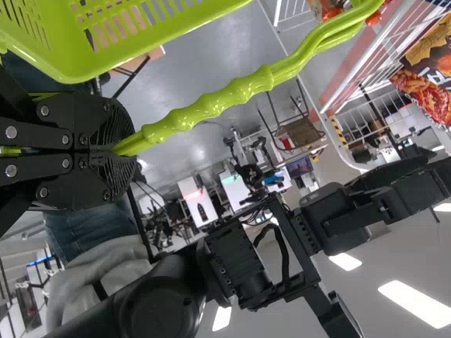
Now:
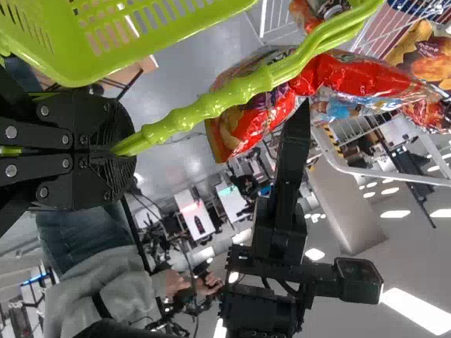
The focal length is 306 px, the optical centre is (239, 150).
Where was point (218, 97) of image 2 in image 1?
moved
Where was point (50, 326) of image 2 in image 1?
[53, 312]
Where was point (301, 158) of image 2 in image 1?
moved
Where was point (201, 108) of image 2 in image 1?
moved
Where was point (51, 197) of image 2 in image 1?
on the gripper
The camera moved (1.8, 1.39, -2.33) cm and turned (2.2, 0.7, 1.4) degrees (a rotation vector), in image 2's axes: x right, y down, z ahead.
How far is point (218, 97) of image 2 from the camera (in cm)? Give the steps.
In image 1: it moved, so can't triangulate
Depth by eye ≈ 16.9 cm
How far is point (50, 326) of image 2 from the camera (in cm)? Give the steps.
In image 1: (53, 312)
Lens distortion: small
Without the rotation = (53, 312) rotated by (-2.2, -0.7, -1.4) degrees = (48, 333)
Shift in y = 333 − 326 = 7 px, too small to triangulate
Depth by eye ≈ 96.4 cm
